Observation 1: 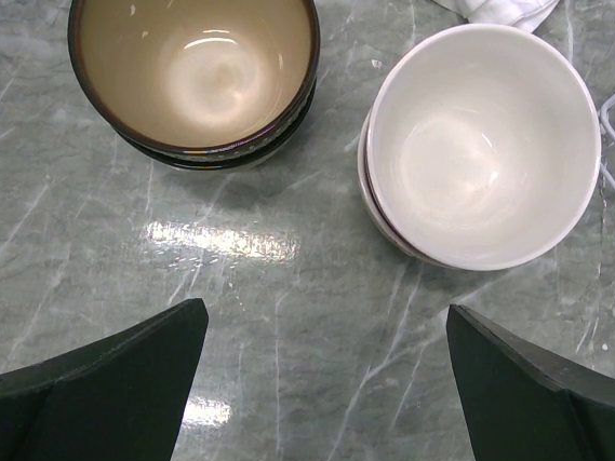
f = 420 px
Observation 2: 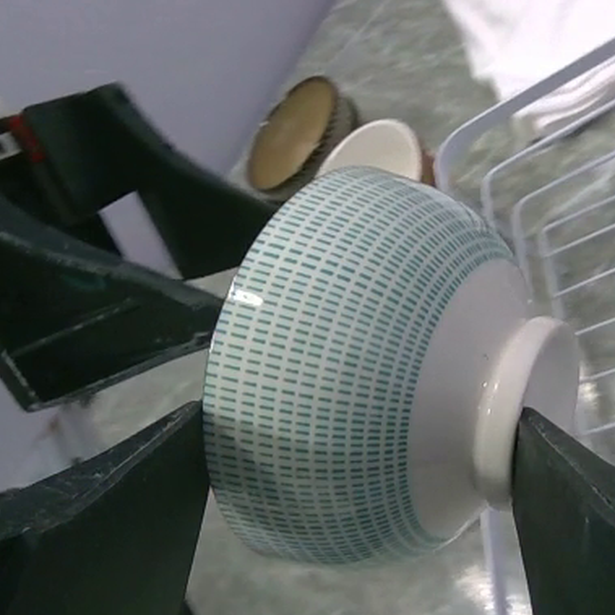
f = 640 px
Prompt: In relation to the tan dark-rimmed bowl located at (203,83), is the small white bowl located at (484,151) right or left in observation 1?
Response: right

